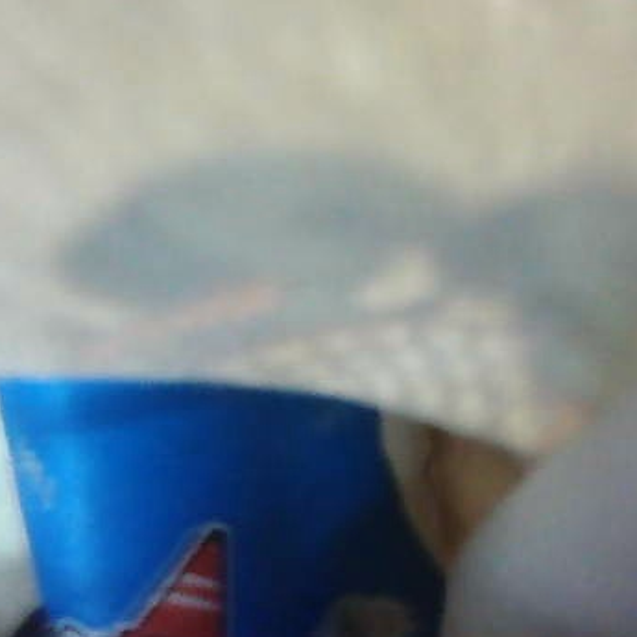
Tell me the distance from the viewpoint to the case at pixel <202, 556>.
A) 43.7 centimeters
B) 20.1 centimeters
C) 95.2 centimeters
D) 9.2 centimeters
D
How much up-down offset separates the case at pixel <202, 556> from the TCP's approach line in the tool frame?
0.7 centimeters up
